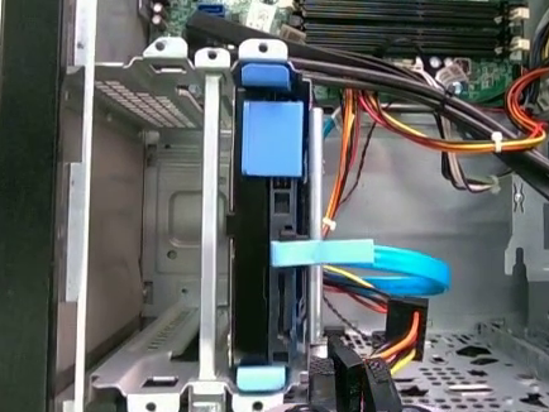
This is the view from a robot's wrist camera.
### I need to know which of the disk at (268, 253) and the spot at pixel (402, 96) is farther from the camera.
spot at pixel (402, 96)

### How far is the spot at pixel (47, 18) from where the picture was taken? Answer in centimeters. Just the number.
16.1

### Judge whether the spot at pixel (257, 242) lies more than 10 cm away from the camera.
yep

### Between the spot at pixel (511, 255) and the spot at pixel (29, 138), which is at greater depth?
spot at pixel (511, 255)

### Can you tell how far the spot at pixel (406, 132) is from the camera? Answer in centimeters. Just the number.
24.8

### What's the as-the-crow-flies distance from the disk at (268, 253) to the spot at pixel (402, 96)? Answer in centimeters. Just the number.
12.8

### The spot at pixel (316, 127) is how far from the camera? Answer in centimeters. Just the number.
18.6

